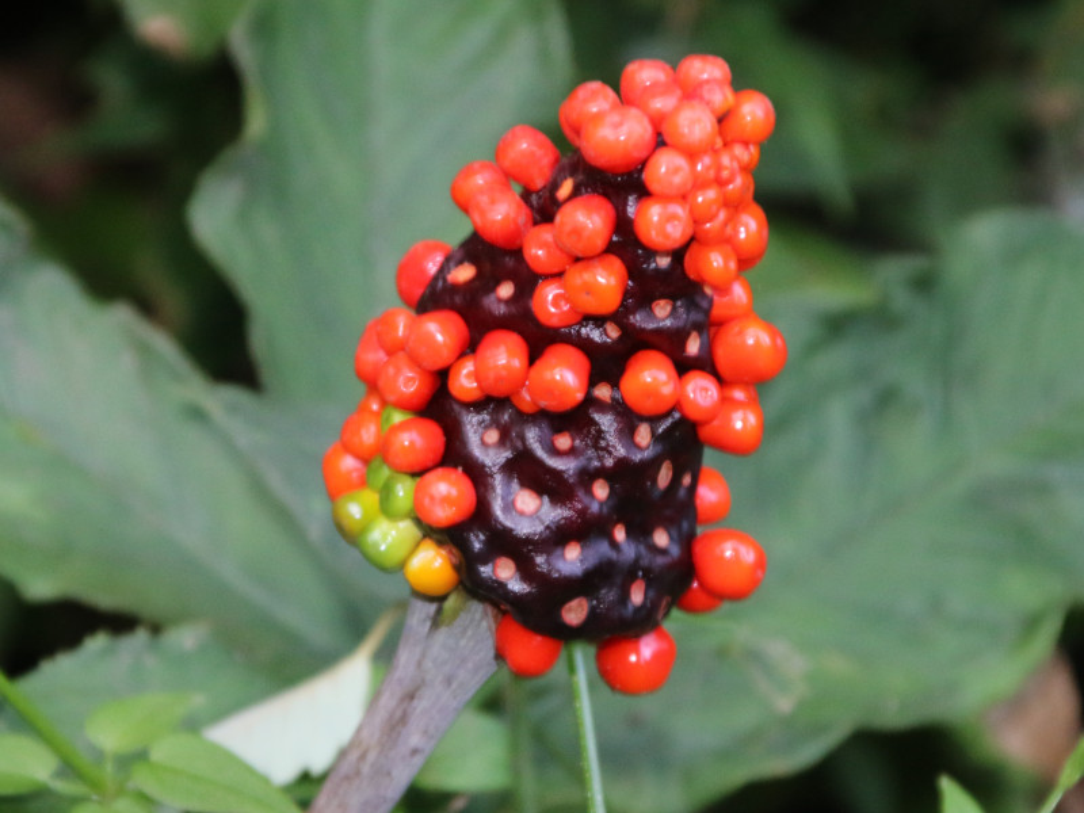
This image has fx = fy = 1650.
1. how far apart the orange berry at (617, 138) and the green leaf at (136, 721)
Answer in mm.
98 mm
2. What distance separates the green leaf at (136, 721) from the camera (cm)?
21.7 cm
